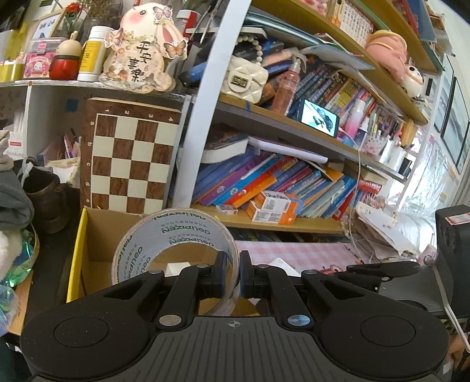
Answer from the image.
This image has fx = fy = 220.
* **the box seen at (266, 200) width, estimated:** 5.8 cm
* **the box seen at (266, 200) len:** 10.7 cm
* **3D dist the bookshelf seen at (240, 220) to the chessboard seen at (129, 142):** 37.3 cm
